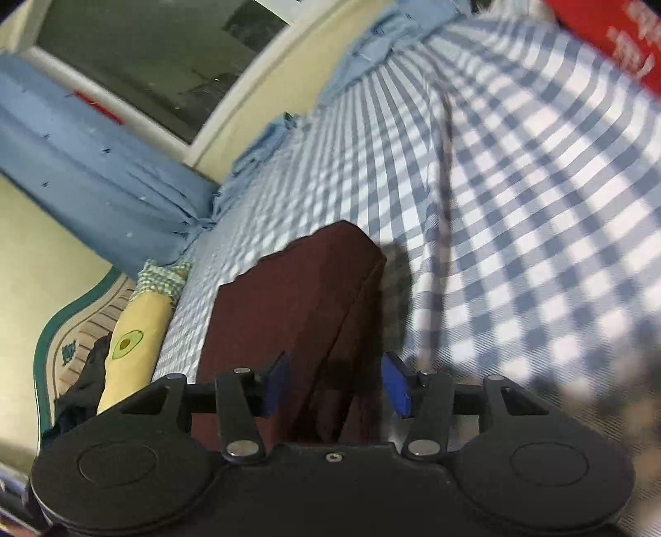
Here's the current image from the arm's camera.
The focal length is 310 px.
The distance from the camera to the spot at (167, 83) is 41.5 inches.
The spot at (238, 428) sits 2.4 inches from the camera.
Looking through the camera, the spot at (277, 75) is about 38.2 inches away.
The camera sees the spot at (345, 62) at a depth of 33.4 inches.
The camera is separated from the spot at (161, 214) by 53.0 inches.
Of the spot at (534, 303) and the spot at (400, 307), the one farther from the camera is the spot at (400, 307).
